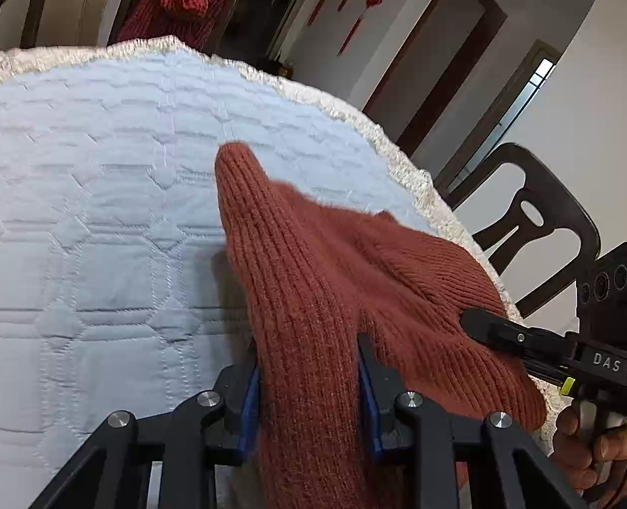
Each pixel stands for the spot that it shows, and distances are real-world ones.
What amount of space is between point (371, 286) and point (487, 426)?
11.2cm

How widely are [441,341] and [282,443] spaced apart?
0.335 ft

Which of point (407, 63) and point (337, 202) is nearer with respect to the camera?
point (337, 202)

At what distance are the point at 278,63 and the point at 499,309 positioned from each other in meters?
3.526

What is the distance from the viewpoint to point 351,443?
83mm

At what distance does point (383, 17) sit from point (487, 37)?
114.6 cm

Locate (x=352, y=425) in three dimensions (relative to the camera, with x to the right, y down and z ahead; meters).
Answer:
(0.013, 0.054, 0.086)

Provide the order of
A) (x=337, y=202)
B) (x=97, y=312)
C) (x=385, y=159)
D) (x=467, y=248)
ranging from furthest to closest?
(x=385, y=159)
(x=467, y=248)
(x=337, y=202)
(x=97, y=312)

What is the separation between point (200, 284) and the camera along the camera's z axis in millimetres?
162

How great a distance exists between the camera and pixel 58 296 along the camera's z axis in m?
0.113

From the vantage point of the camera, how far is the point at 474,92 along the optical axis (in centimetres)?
232.6

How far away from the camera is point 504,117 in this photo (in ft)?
7.207

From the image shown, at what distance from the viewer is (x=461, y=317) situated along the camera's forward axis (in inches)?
6.60

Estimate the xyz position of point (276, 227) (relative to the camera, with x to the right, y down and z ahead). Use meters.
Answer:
(-0.015, -0.011, 0.123)

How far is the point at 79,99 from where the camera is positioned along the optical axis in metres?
0.219

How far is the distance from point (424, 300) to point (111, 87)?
1.251 ft

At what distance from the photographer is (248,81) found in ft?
1.369

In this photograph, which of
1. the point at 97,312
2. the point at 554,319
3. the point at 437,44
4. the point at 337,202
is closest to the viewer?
the point at 97,312

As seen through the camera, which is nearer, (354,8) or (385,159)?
(385,159)

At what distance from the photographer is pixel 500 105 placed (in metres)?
2.178

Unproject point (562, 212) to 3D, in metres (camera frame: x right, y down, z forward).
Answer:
(0.586, -0.102, 0.536)

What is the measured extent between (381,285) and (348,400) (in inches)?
3.67
